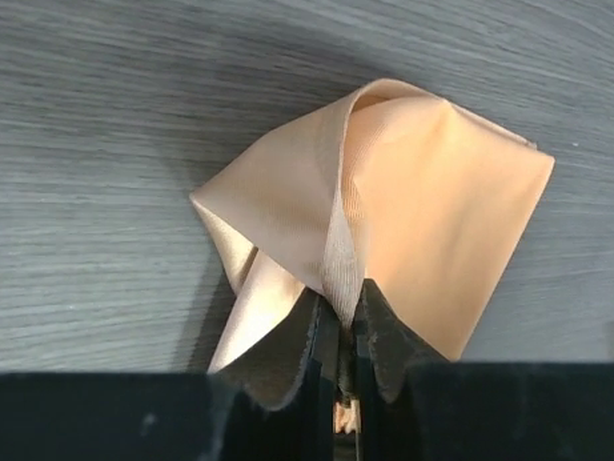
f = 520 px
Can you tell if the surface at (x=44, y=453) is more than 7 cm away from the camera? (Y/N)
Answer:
N.
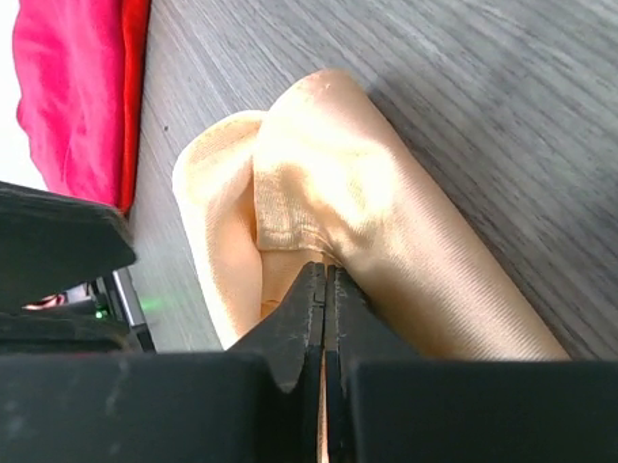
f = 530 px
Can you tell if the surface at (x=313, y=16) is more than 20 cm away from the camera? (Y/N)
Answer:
N.
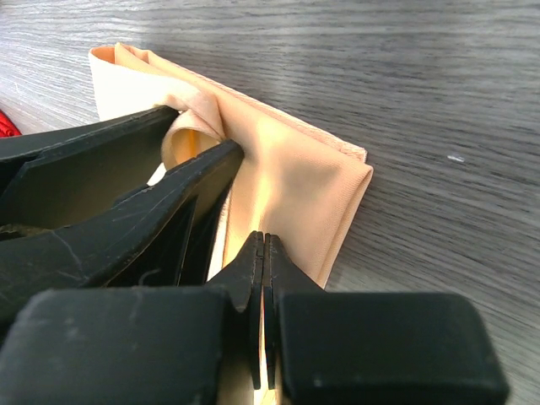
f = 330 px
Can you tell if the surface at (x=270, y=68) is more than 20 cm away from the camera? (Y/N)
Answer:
N.
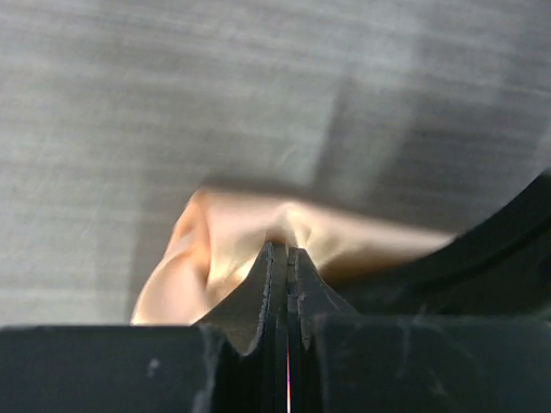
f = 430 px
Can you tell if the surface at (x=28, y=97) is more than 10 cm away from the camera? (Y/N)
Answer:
Y.
